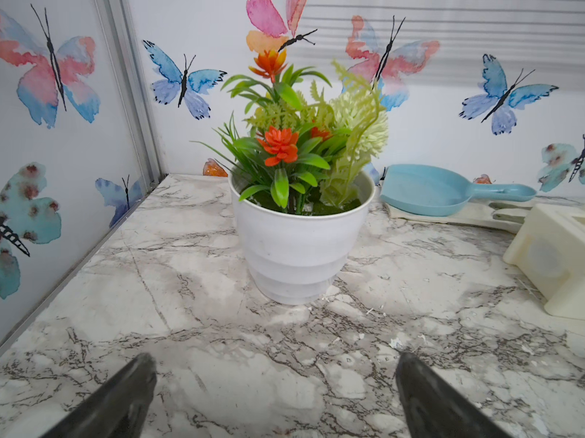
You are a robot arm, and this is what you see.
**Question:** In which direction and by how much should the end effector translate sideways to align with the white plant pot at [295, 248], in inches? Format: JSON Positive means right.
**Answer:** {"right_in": 0.7}

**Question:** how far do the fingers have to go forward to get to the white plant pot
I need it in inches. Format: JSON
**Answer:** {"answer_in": 3.7}

